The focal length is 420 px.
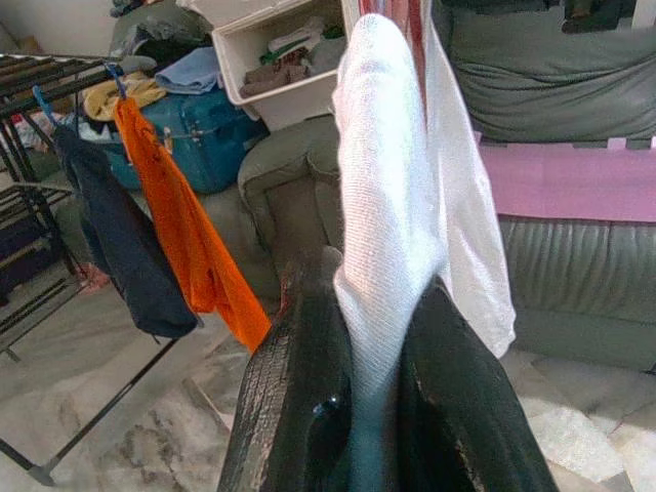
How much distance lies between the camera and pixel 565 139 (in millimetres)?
1048

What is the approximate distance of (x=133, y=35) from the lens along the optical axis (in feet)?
4.203

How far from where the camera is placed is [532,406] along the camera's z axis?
896 mm

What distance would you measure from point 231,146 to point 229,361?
23.27 inches

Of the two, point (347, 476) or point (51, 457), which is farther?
point (51, 457)

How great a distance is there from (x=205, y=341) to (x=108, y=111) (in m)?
0.697

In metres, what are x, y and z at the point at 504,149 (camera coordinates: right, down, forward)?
(0.441, -0.247, 1.043)

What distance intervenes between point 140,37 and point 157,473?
1.230 m

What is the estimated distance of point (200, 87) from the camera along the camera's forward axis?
1.039m

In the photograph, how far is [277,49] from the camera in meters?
1.134

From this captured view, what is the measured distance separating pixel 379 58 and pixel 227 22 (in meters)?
1.092

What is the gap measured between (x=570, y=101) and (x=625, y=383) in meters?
0.679

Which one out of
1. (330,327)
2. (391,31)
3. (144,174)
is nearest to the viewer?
(330,327)

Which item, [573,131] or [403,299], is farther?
[573,131]

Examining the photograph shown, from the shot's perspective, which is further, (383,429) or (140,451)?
(140,451)

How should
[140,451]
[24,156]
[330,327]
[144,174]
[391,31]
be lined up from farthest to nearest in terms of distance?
[24,156] > [140,451] > [144,174] > [391,31] > [330,327]

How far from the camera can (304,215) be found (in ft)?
3.291

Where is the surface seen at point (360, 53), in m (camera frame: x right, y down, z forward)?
(0.006, -0.039, 0.082)

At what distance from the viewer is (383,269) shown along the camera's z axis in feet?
0.209

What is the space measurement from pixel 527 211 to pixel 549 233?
2.25 inches

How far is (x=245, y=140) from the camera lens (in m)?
1.115

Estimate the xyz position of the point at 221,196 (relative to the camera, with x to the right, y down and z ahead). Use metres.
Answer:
(-0.284, -0.130, 1.075)

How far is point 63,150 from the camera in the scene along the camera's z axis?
2.074 feet
